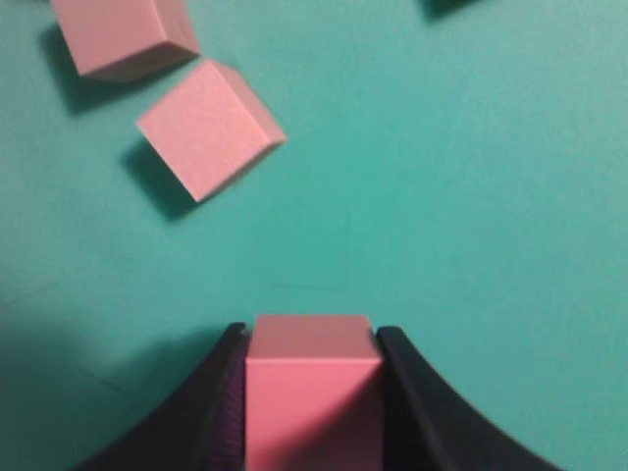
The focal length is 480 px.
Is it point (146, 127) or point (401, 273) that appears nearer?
point (146, 127)

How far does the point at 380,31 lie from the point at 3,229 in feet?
0.528

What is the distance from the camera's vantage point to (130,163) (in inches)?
7.05

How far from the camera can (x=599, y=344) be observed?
173 millimetres

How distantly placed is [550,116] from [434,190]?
0.044 meters

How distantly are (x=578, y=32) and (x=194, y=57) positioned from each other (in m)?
0.126

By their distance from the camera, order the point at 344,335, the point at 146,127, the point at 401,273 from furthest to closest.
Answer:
the point at 401,273
the point at 146,127
the point at 344,335

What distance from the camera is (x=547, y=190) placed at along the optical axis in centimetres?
16.3

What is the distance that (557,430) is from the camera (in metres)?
0.182

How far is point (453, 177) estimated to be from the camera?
0.166 meters

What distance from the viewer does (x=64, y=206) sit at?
0.607 feet

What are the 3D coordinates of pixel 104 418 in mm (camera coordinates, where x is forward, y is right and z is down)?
(202, -88, 83)

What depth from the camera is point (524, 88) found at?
0.158 metres

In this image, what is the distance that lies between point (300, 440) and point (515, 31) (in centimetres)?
13.7

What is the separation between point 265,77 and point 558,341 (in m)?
0.140

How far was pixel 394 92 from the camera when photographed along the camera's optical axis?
0.163 m

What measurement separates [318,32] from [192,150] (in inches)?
2.34

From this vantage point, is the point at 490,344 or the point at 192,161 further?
the point at 490,344

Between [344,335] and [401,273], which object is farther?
[401,273]

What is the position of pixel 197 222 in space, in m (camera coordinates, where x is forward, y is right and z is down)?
(0.180, -0.044, 0.002)

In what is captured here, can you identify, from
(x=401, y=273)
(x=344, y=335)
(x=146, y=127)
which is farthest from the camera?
(x=401, y=273)

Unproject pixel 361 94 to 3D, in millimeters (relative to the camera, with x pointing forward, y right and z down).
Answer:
(165, 16, -42)

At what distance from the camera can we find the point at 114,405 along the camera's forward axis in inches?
7.86
